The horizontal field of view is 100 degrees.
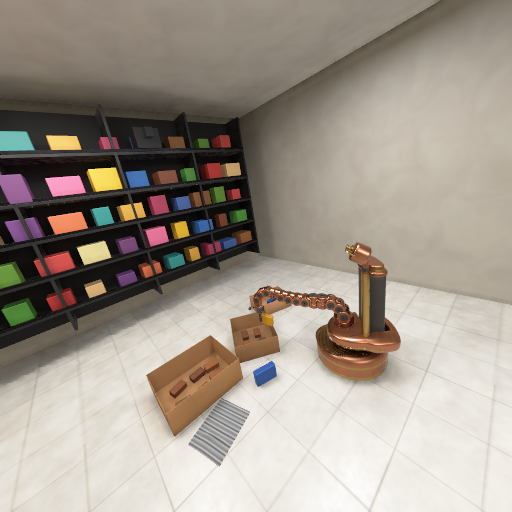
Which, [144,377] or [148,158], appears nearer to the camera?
[144,377]

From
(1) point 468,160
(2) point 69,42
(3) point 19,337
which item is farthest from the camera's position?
(3) point 19,337

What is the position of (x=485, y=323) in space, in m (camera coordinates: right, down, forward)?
(2.157, 0.634, 1.997)

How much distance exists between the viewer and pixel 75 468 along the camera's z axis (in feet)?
4.550

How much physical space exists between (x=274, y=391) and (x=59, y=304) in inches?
95.05

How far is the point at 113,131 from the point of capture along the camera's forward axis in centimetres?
262.3

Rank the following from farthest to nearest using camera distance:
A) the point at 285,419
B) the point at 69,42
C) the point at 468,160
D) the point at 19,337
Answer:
the point at 19,337 > the point at 468,160 > the point at 69,42 > the point at 285,419

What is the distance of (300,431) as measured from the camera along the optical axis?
4.543ft

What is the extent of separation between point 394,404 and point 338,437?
1.529ft

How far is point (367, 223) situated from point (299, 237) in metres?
1.247

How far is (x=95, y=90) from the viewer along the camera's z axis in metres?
2.406

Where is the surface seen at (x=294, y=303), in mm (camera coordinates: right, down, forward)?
(330, 407, 1821)

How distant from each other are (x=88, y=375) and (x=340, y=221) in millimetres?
3650

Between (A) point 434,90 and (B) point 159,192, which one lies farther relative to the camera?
(B) point 159,192

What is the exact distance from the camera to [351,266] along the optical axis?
3370 millimetres

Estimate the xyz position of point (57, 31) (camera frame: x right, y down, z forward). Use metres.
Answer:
(-1.468, -1.660, 1.571)

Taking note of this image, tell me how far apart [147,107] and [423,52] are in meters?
3.333

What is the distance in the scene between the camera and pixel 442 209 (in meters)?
2.340

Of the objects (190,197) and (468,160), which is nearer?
(468,160)

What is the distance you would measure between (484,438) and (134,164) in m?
4.009

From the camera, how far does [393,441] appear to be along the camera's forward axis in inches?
49.52

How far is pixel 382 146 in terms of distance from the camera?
2564 millimetres

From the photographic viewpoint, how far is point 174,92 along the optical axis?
9.001ft
